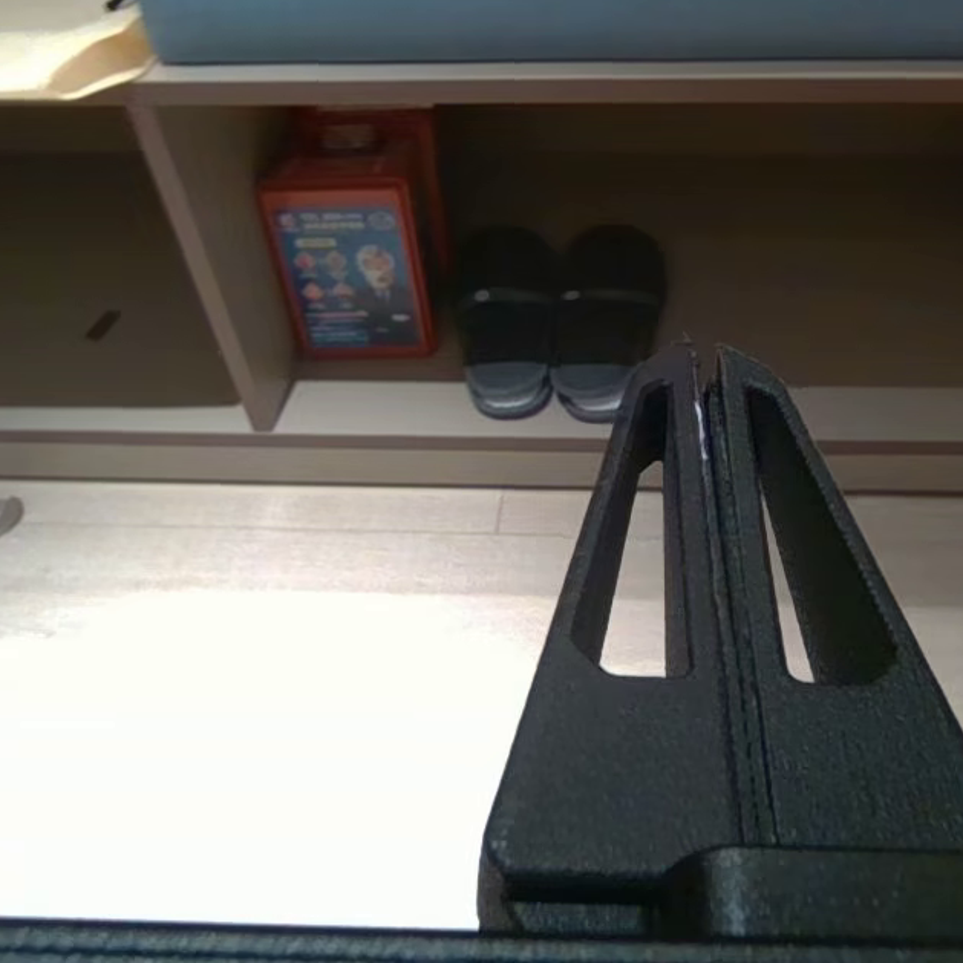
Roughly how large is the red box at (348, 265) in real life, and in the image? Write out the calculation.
Actual span ≈ 19.6 cm
Endpoints: (335, 155), (359, 355)
Span in pixels = sqrt((359 - 335)^2 + (355 - 155)^2) = 201 px
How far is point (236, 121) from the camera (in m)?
0.833
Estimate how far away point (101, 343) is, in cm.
103.1
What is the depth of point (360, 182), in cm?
88.6
